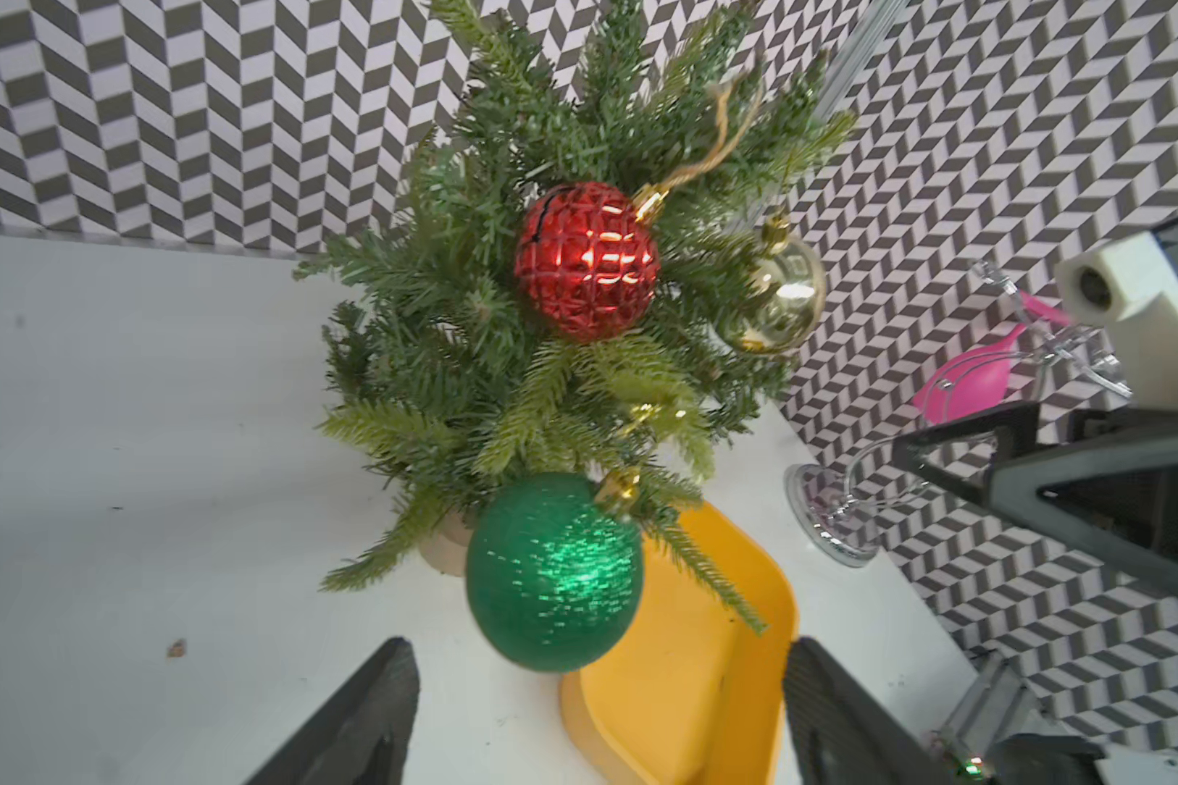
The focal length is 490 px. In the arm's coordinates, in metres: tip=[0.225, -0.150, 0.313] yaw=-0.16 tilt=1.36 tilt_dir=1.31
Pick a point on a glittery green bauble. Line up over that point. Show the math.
Glittery green bauble: at (553, 557)
Where the gripper would land: below the picture
Error right in the picture ≈ 0.015 m
Error up in the picture ≈ 0.039 m
Picture right, in the arm's axes = (cos(yaw), sin(yaw)) = (cos(-0.16), sin(-0.16)) = (0.987, -0.159)
Picture up, in the arm's axes = (-sin(yaw), cos(yaw)) = (0.159, 0.987)
Move = error right * picture right + error up * picture up = 0.015 * (0.987, -0.159) + 0.039 * (0.159, 0.987) = (0.021, 0.036) m
New position = tip + move = (0.225, -0.150) + (0.021, 0.036) = (0.246, -0.114) m
Length of the move = sqrt(0.021^2 + 0.036^2) = 0.042 m
Lined up before moving (within 0.02 m)? 0.042 >= 0.02, so no
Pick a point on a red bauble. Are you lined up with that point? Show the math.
Red bauble: at (587, 252)
Where the gripper would land: below the picture
Error right in the picture ≈ 0.004 m
Error up in the picture ≈ 0.122 m
Picture right, in the arm's axes = (cos(yaw), sin(yaw)) = (cos(-0.16), sin(-0.16)) = (0.987, -0.159)
Picture up, in the arm's axes = (-sin(yaw), cos(yaw)) = (0.159, 0.987)
Move = error right * picture right + error up * picture up = 0.004 * (0.987, -0.159) + 0.122 * (0.159, 0.987) = (0.023, 0.120) m
New position = tip + move = (0.225, -0.150) + (0.023, 0.120) = (0.248, -0.030) m
Length of the move = sqrt(0.023^2 + 0.120^2) = 0.122 m
Lined up (within 0.02 m)? 0.122 >= 0.02, so no
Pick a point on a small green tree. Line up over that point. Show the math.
Small green tree: at (475, 403)
Where the gripper would land: below the picture
Error right in the picture ≈ -0.010 m
Error up in the picture ≈ 0.123 m
Picture right, in the arm's axes = (cos(yaw), sin(yaw)) = (cos(-0.16), sin(-0.16)) = (0.987, -0.159)
Picture up, in the arm's axes = (-sin(yaw), cos(yaw)) = (0.159, 0.987)
Move = error right * picture right + error up * picture up = -0.010 * (0.987, -0.159) + 0.123 * (0.159, 0.987) = (0.010, 0.123) m
New position = tip + move = (0.225, -0.150) + (0.010, 0.123) = (0.235, -0.027) m
Length of the move = sqrt(0.010^2 + 0.123^2) = 0.123 m
Lined up before moving (within 0.02 m)? 0.123 >= 0.02, so no
